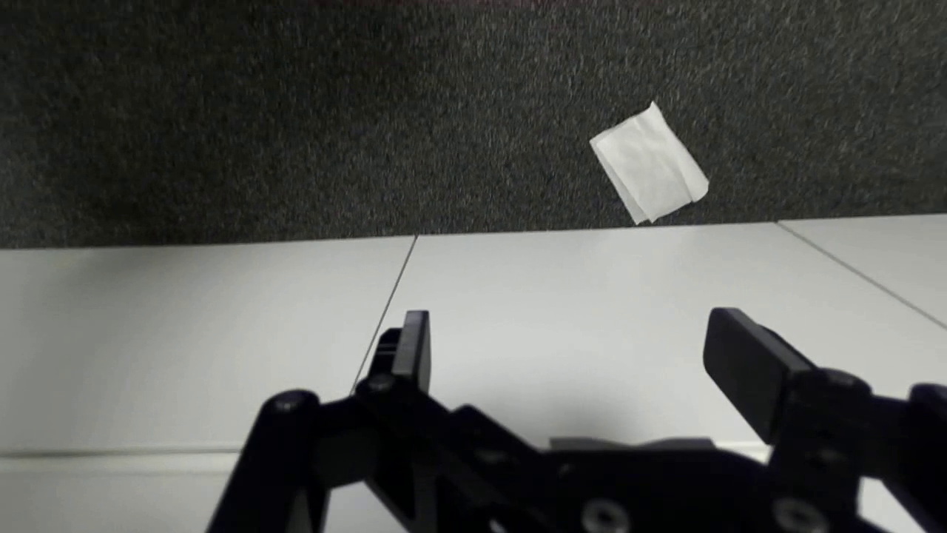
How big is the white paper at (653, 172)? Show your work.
True size ≈ 19.5 cm
Endpoints: (623, 122), (676, 209)
Size in the image = √((676 - 623)² + (209 - 122)²) = 102 px
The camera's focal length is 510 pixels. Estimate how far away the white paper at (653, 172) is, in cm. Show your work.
Depth = focal length × true size / size in the image = 510 × 19.5 / 102 = 97.5 cm
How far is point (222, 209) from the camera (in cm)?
104.5
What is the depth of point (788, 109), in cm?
90.7
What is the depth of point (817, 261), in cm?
68.9
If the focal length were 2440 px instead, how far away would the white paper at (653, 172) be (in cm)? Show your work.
Depth = focal length × true size / size in the image = 2440 × 19.5 / 102 = 466.5 cm
